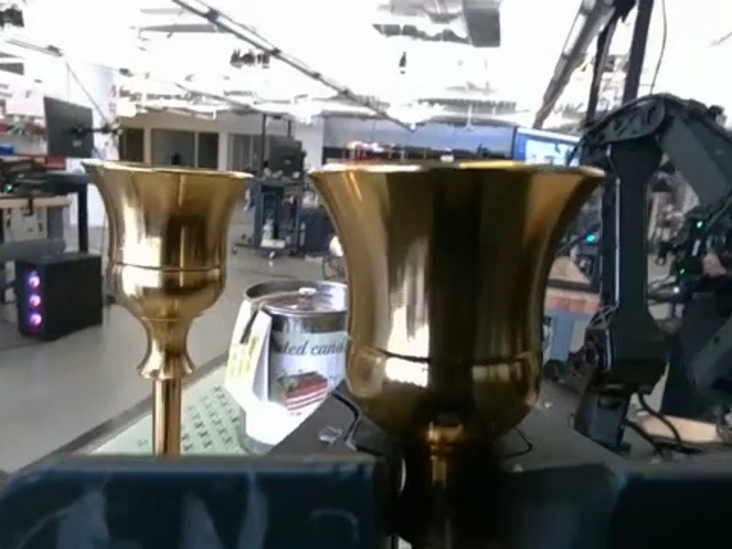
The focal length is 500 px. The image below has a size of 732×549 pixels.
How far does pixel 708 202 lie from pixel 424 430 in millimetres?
494

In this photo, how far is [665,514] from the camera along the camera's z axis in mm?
36

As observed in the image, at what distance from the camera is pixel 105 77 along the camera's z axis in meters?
4.91

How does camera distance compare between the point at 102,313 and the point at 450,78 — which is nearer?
the point at 102,313

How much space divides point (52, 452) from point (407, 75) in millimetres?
4219

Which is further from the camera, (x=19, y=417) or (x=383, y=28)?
(x=383, y=28)

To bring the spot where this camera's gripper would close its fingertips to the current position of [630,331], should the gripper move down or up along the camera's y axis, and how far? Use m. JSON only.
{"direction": "down", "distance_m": 0.044}

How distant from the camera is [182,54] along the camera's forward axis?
4.88m

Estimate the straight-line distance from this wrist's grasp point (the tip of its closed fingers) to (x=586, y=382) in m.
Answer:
0.55

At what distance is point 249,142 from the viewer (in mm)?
5206

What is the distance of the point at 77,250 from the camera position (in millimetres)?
3542

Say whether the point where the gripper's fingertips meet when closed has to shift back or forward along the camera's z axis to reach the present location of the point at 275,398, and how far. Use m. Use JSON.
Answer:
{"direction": "forward", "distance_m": 0.158}

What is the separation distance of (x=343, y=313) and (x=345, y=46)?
4.99 meters

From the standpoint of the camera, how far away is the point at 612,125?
0.57m

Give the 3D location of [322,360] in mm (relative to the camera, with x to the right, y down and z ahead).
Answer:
(-23, 46, 266)

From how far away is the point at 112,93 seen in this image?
495.5 centimetres

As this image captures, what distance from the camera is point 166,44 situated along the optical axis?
4856 millimetres

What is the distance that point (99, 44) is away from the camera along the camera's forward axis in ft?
15.68

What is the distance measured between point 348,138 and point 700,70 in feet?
10.46

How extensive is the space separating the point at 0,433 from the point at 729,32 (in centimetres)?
566.8

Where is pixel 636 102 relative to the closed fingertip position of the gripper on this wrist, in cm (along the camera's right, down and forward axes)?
(28.7, -20.8, 43.0)

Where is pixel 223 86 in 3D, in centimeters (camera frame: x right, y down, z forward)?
(-143.4, -189.4, 496.2)

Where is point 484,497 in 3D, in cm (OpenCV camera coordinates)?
(1.4, 2.7, 6.0)

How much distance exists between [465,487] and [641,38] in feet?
7.37

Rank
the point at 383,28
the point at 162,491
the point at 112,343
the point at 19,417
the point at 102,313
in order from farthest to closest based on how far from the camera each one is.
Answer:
1. the point at 383,28
2. the point at 102,313
3. the point at 112,343
4. the point at 19,417
5. the point at 162,491

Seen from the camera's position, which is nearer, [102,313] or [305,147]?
[102,313]

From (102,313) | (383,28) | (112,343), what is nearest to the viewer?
(112,343)
